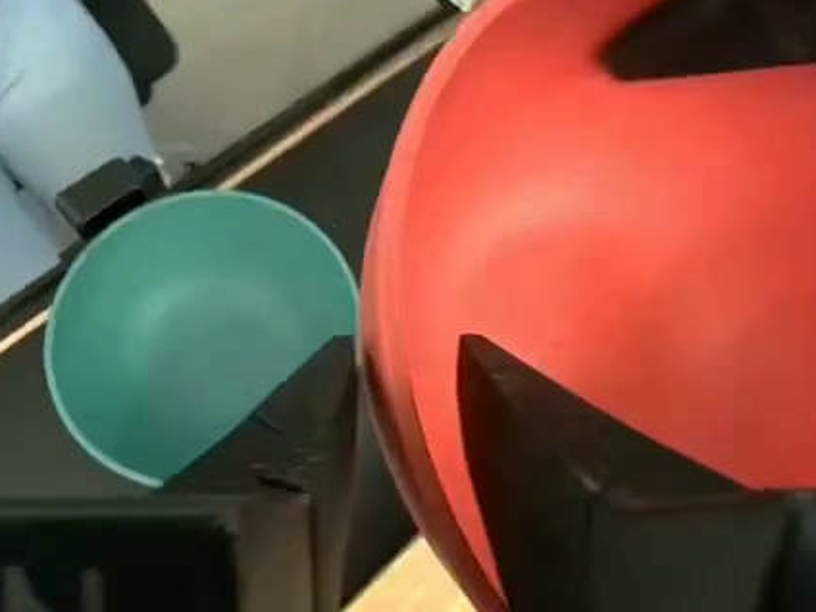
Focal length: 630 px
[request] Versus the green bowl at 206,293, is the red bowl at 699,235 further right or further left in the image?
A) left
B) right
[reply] B)
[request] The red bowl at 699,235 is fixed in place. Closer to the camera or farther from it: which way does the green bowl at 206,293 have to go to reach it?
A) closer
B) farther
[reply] A)
